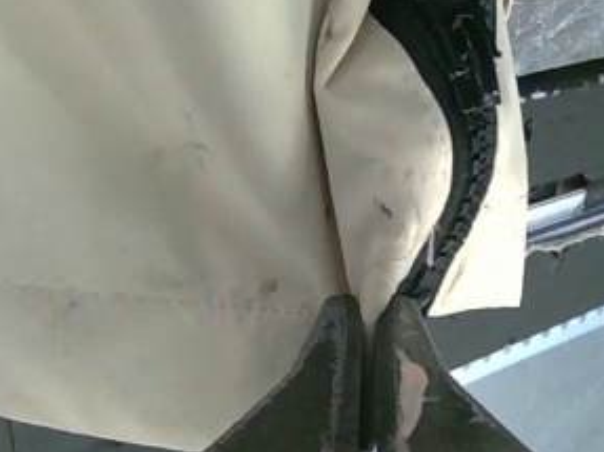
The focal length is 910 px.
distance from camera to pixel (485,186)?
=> Pixel (485,186) has a depth from the camera of 14.8 cm.
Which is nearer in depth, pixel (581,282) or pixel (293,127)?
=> Depth-wise, of pixel (581,282) and pixel (293,127), the nearer is pixel (293,127).
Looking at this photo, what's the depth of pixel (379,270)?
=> Judging by eye, pixel (379,270) is 13.5 cm from the camera.
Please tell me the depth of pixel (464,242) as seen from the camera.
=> Seen from the camera, pixel (464,242) lies at a depth of 15.0 cm.
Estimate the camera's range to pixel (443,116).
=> The camera depth at pixel (443,116) is 13.7 cm.
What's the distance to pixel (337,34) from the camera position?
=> The z-distance from the camera to pixel (337,34) is 14.0 cm.
